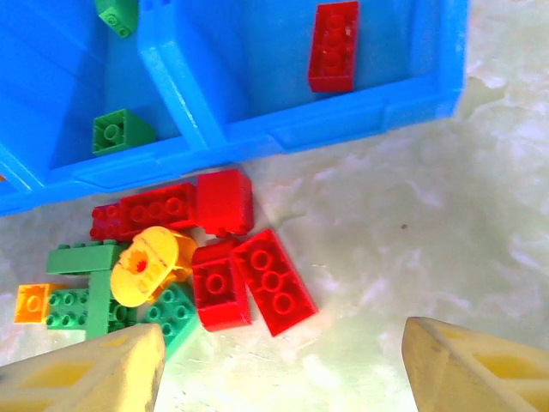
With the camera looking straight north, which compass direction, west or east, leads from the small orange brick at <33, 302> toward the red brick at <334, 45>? East
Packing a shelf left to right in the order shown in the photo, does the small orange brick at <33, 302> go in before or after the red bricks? Before
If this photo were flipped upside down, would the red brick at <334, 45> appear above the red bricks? No
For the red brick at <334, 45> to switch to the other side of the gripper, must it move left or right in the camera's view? Left
